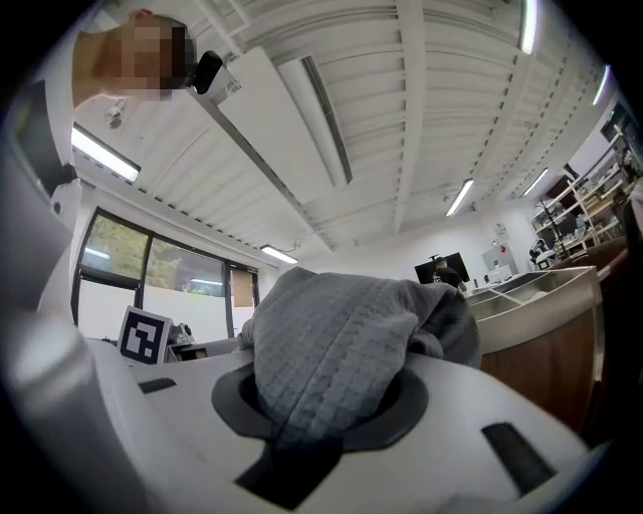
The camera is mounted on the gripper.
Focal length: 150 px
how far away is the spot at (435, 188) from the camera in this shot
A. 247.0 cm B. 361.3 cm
A.
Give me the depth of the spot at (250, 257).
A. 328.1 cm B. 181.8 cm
A.
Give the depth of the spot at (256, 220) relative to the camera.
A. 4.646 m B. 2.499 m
B.
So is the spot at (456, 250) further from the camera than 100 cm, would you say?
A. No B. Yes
B.
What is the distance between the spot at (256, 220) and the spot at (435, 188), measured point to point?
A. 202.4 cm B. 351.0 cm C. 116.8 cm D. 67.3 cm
B.
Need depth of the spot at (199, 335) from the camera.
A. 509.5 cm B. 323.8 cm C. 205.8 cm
C.
